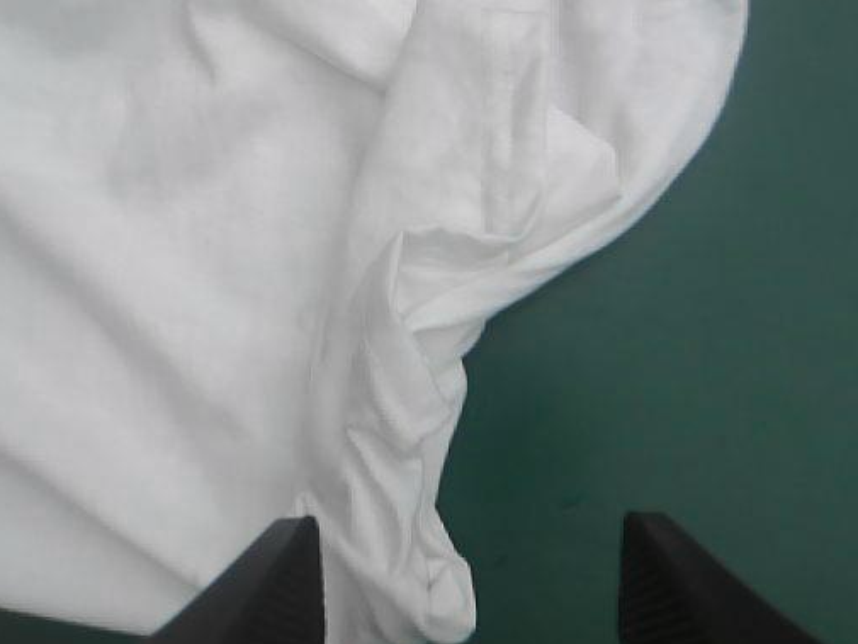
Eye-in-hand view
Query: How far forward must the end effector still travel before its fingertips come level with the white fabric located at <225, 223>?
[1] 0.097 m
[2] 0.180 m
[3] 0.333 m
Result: [2]
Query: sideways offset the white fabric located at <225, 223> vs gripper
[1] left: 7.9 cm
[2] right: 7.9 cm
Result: [1]
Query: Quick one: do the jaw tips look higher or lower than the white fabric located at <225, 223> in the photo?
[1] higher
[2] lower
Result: [2]
